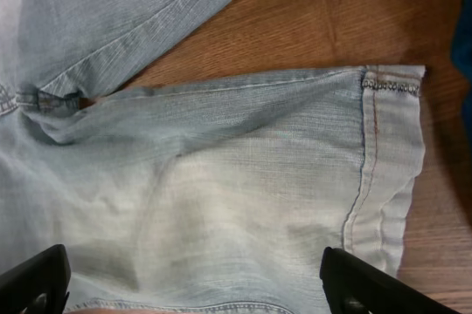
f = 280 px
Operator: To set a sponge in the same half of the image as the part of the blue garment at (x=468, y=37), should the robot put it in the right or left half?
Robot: right
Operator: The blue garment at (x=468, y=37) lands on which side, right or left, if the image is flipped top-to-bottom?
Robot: right
